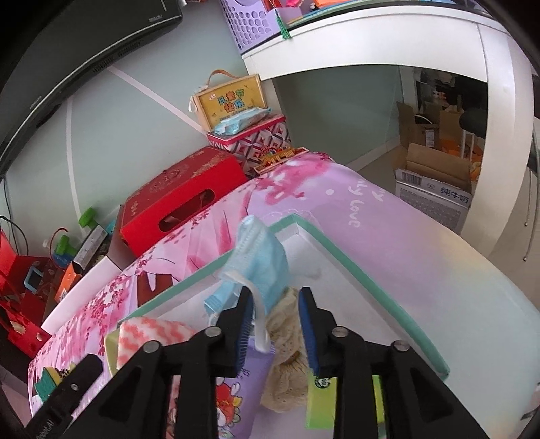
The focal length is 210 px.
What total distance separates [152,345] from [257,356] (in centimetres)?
7.5

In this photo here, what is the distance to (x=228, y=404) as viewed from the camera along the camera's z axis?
0.107 m

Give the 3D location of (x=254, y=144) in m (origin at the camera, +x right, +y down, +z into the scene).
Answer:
(-0.052, -0.261, 0.536)

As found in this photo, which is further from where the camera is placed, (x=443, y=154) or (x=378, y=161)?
(x=378, y=161)

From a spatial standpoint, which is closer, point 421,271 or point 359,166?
point 421,271

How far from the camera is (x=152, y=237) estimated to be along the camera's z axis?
42.8 centimetres

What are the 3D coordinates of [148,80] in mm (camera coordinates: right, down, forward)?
(-394, -496, 419)

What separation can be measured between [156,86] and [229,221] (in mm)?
555

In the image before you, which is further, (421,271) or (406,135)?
(406,135)

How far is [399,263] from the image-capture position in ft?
0.637

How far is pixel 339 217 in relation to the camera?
0.265 meters

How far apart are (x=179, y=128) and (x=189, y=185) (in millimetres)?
296

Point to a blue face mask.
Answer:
[263,263]

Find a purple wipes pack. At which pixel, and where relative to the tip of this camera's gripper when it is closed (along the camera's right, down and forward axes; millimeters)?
[236, 398], offset (-26, 71, -22)

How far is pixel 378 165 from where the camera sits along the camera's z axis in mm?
1131

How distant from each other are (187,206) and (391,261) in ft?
1.402

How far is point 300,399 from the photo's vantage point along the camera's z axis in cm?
12.6

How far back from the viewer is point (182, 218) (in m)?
0.453

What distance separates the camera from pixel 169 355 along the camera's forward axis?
2.64 inches
